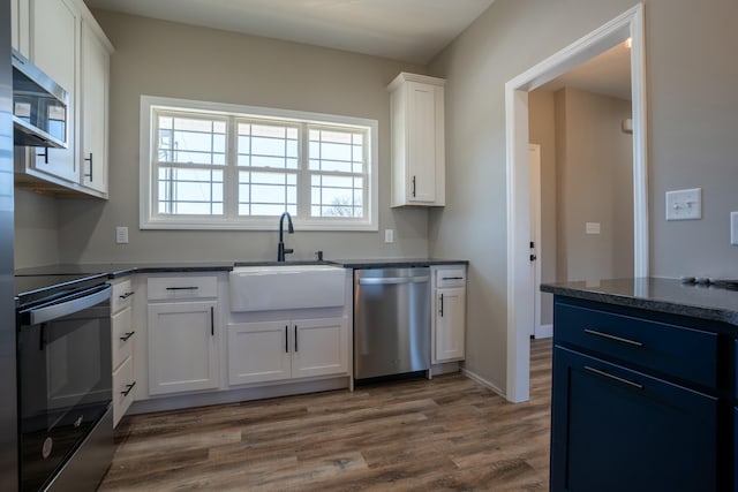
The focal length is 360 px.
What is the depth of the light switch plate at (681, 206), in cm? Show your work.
Edges: (665, 204), (701, 204)
True span: about 14.6 cm
Span in pixels = 701 - 665 = 36 px
Depth = focal length * true span / span in pixels = 360 * 14.6 / 36 = 146.0 cm
